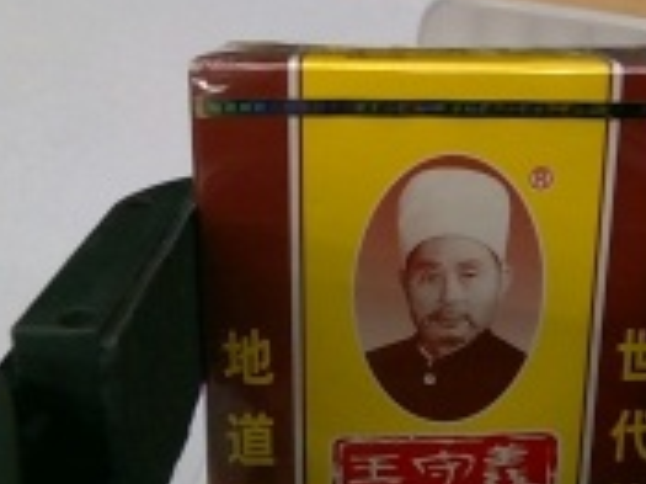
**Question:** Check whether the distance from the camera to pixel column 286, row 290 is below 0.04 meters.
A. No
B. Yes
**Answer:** A

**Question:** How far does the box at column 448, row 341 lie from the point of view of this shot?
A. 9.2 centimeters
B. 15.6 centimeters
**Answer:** A

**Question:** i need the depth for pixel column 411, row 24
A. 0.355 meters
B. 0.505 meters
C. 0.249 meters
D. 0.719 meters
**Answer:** A

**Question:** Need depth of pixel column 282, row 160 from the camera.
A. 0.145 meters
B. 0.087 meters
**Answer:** B

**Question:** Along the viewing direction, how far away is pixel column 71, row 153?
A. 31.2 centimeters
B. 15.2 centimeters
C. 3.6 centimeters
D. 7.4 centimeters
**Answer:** A

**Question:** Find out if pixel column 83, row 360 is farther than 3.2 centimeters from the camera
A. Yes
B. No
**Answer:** A

